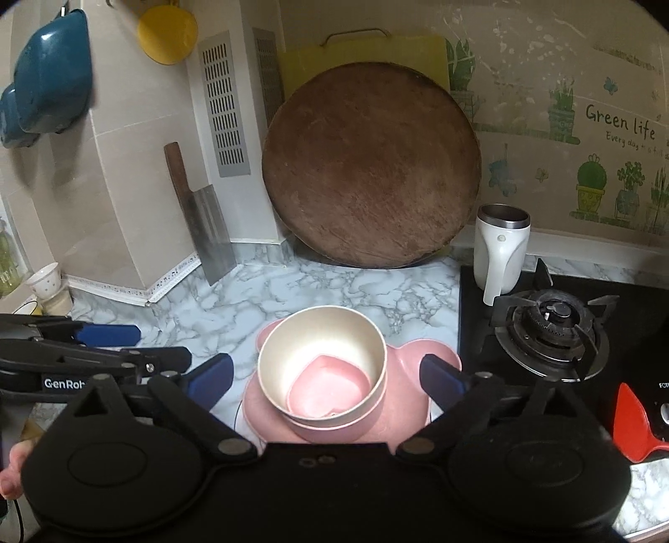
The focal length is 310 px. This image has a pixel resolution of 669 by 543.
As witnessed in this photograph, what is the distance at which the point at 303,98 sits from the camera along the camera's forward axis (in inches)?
17.51

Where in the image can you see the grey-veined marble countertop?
(318,293)

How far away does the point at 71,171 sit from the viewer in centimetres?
40.5

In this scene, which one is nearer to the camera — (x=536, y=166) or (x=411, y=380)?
(x=411, y=380)

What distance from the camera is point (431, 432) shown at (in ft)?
0.205

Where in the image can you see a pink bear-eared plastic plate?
(418, 355)

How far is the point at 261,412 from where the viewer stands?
31.3 cm

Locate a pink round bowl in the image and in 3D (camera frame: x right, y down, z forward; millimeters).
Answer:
(330, 432), at (4, 129, 250)

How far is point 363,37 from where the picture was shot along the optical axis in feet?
1.479

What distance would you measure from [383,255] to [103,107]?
1.875 feet

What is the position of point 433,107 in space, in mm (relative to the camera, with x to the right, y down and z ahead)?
(165, -274, 405)

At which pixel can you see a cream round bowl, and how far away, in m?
(322, 334), 0.305 m

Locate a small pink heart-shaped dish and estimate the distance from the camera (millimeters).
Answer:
(326,389), 286 millimeters

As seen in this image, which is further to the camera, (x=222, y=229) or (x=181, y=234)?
(x=222, y=229)

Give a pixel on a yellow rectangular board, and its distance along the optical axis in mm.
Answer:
(360, 48), 459 mm

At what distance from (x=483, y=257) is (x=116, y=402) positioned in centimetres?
49.6

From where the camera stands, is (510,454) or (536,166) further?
(536,166)

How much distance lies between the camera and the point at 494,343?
0.392 meters

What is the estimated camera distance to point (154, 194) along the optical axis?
486mm

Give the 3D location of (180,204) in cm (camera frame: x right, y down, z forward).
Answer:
(-28.2, -15.5, 54.0)

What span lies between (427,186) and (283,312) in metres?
0.326

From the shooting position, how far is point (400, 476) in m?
0.050

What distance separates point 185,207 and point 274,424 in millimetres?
440
